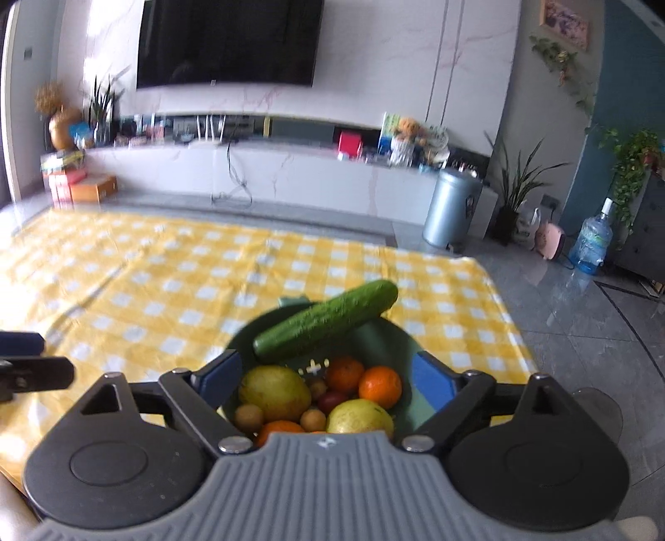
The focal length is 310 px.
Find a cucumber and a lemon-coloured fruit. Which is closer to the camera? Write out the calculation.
Cucumber: at (326, 320), depth ≈ 28.5 cm
Lemon-coloured fruit: at (359, 418), depth ≈ 24.8 cm
Comparison: 24.8 < 28.5
Closer: lemon-coloured fruit
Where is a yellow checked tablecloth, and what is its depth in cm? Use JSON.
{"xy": [166, 271], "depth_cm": 47.2}
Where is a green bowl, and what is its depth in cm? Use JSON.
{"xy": [398, 333], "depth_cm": 31.7}
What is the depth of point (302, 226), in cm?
160.6
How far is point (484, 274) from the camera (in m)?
0.604
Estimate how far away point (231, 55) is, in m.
1.433
